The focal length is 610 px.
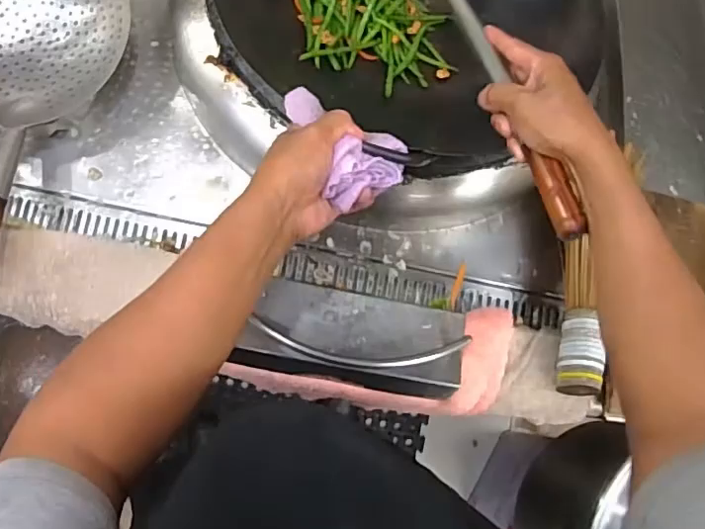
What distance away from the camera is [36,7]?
63.7 cm

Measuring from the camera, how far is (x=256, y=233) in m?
0.427

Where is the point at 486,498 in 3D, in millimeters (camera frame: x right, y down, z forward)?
(300, 506, 1233)

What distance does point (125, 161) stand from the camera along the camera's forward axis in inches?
26.00

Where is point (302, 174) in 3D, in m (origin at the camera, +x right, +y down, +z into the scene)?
(-0.037, -0.066, 0.442)

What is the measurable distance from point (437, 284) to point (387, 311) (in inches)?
4.02

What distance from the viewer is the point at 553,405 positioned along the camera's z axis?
632mm

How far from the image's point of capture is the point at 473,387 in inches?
24.05

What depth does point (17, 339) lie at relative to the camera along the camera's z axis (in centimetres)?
80.6

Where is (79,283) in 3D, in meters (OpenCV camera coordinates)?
(-0.278, 0.022, 0.578)

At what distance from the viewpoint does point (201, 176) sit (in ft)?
2.215

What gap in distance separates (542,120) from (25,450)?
0.432m

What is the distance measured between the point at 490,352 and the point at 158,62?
51.1 centimetres

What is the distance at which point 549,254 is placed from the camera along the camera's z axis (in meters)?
0.729

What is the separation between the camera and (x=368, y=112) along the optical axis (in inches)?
24.05
